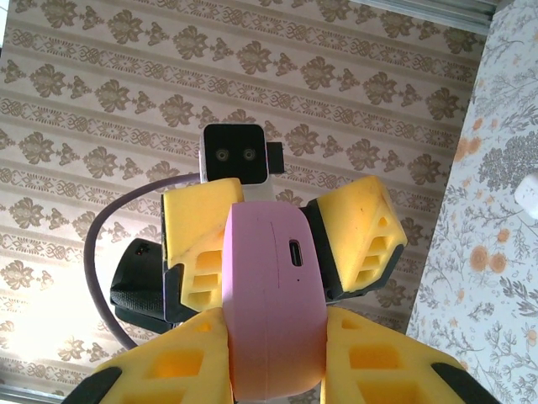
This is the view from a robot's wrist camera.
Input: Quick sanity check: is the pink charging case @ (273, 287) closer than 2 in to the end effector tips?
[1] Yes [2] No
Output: [1]
